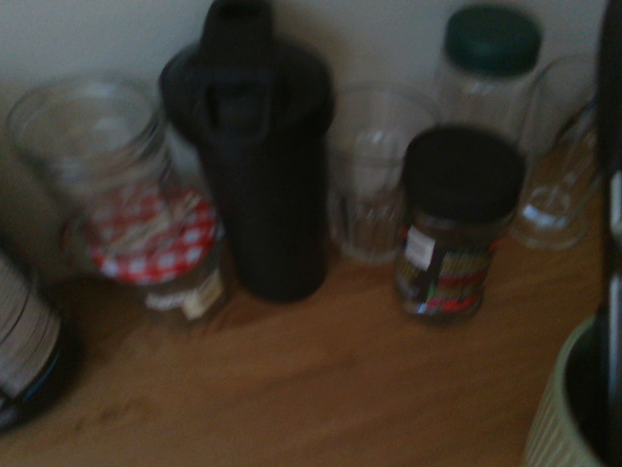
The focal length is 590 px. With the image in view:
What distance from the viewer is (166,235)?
0.383m

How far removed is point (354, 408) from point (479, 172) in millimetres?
176

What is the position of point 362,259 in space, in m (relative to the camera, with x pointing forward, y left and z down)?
(0.469, -0.040, 0.025)

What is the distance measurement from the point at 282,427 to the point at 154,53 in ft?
0.847

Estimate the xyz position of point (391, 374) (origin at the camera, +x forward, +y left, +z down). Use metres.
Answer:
(0.413, -0.055, 0.102)

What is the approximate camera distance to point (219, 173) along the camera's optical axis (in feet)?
1.142

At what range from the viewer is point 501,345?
42.6cm

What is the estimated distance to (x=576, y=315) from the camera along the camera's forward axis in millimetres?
441

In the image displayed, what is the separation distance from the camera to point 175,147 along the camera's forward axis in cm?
43.8

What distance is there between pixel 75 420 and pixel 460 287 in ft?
0.884

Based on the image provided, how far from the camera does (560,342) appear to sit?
0.427 m

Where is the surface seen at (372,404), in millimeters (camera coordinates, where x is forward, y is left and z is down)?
(400, -41, 119)

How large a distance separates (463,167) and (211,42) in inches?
6.38

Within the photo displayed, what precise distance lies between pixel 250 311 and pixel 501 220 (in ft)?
0.642

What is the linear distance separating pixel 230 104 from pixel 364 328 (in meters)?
0.199

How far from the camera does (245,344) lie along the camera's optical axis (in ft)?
1.401

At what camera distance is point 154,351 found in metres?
0.423

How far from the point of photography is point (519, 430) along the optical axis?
390 mm
